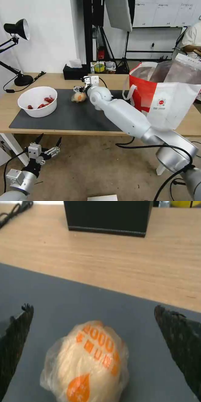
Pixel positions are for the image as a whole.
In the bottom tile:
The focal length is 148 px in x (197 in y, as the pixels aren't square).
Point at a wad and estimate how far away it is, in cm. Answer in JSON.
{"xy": [88, 364], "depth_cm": 14.1}
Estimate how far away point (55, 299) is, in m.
0.27
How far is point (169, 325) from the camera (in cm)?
10.6
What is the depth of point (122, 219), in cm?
33.9
